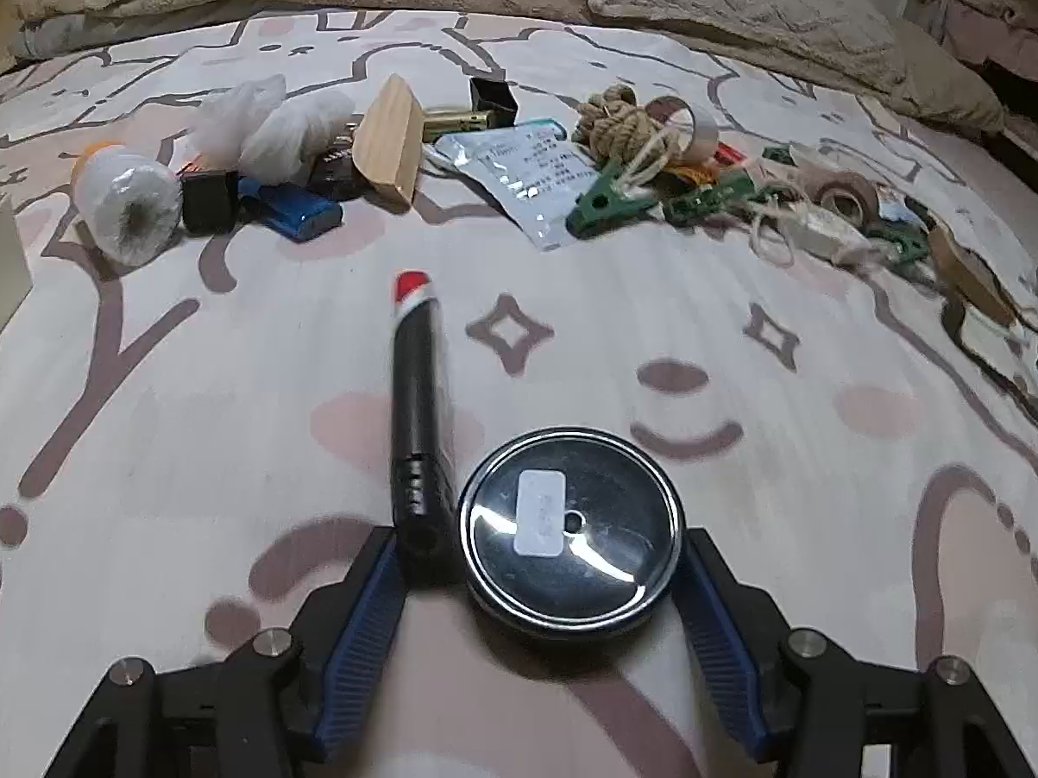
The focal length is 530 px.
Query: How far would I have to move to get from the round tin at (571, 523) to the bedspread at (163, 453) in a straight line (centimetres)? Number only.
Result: 10.7
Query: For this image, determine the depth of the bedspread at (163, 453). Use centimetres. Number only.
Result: 11.6
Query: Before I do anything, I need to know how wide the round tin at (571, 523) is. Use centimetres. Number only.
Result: 4.6
